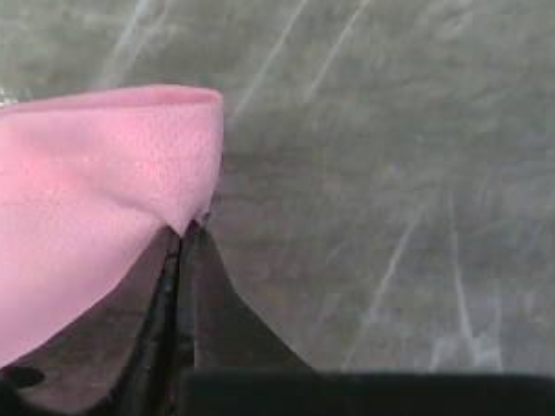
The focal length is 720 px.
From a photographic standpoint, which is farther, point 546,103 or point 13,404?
point 546,103

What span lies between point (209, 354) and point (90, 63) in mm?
162

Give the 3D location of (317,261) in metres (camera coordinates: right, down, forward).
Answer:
(0.013, 0.017, 0.242)

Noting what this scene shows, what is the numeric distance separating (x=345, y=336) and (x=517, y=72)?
0.104 m

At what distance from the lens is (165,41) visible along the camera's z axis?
0.226 metres

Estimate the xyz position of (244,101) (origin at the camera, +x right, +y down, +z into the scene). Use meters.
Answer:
(-0.011, -0.035, 0.232)

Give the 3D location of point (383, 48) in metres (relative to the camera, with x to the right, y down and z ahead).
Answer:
(0.034, -0.052, 0.236)

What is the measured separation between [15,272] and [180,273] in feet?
0.296

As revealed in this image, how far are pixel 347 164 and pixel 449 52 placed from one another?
5.0 centimetres

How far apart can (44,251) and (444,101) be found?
0.448 ft

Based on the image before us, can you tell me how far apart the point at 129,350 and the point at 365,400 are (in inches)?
2.18

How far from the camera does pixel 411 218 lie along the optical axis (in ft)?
0.801

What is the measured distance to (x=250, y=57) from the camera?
0.757 ft

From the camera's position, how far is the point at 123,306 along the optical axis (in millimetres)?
100

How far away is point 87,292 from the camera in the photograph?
0.591 ft

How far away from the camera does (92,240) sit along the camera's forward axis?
0.175 metres

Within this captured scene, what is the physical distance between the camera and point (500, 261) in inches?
9.84

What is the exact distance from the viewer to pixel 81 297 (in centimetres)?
18.1

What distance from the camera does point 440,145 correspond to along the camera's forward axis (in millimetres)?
243

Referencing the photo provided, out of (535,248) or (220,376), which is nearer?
(220,376)
